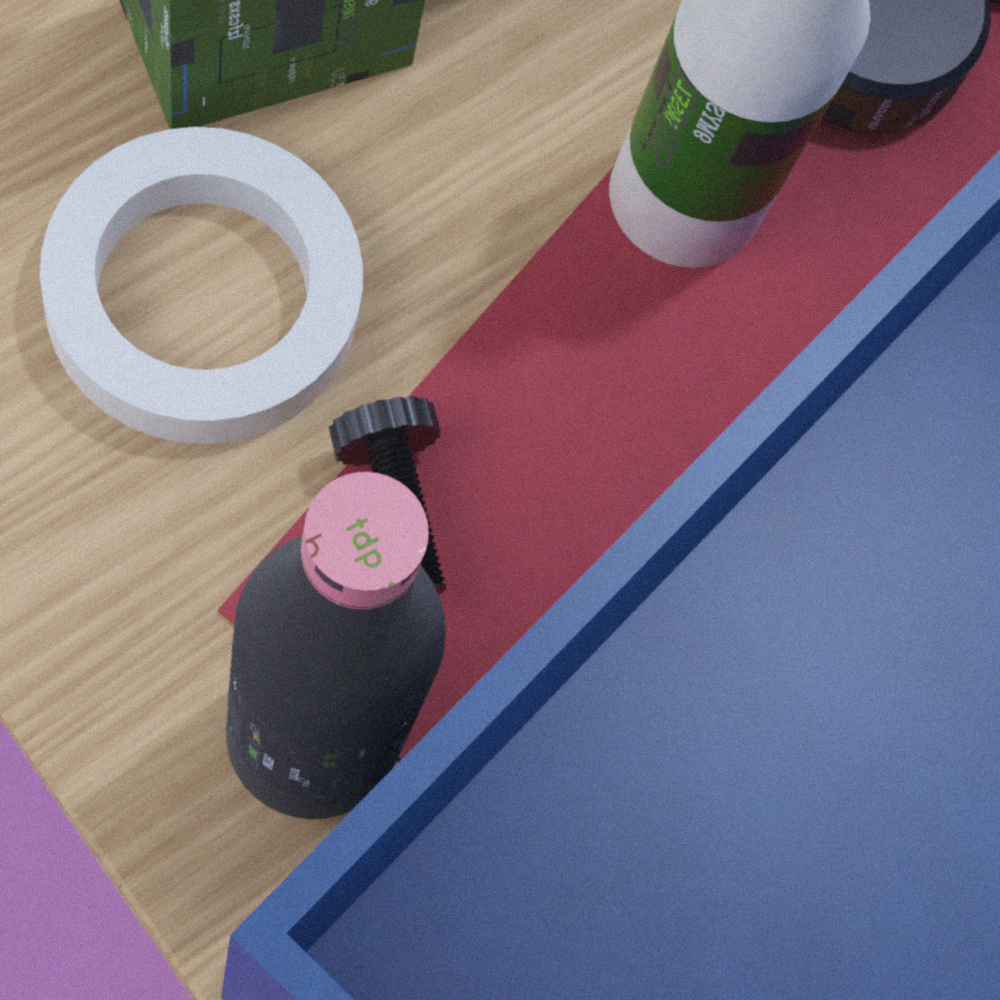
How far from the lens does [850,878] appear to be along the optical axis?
741 mm

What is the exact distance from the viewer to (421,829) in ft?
2.329

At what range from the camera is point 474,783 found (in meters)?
0.734

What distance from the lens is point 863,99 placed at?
81.3 cm

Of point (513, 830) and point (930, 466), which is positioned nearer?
point (513, 830)

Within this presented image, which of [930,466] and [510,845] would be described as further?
[930,466]

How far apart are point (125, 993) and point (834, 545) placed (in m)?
0.738

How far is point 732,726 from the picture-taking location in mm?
753

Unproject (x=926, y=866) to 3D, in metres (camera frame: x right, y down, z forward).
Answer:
(0.149, 0.128, 0.747)

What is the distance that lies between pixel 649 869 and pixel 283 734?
6.87 inches

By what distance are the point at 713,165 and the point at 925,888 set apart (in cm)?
26.1

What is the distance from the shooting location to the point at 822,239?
2.697 ft

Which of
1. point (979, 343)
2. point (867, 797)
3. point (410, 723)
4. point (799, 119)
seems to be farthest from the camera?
point (979, 343)

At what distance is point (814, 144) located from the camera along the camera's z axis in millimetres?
835

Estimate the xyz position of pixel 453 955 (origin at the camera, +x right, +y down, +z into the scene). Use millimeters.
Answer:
(-16, 152, 714)

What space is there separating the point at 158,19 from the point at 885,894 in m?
0.395

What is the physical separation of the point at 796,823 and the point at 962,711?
76 millimetres

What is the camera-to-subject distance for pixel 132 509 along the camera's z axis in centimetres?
75.3

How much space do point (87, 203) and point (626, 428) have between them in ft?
0.690

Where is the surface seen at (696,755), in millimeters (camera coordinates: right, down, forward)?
(69, 89, 748)

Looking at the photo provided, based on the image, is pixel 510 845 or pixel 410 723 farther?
pixel 510 845

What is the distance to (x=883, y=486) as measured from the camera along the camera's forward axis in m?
0.790

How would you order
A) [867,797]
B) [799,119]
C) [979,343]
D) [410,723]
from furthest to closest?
[979,343]
[867,797]
[799,119]
[410,723]
